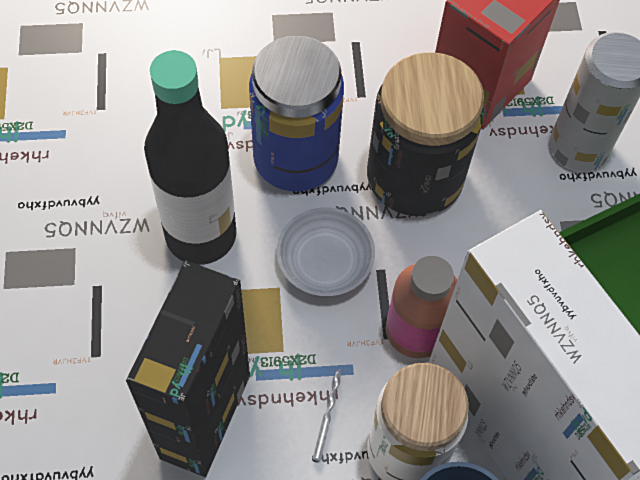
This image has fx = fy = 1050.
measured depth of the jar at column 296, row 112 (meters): 0.786
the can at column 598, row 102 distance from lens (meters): 0.817
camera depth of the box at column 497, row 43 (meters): 0.826
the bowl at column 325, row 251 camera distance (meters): 0.867
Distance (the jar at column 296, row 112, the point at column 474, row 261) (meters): 0.212
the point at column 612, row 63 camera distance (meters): 0.799
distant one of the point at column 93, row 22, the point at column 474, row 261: point at column 93, row 22
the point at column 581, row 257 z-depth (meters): 0.872
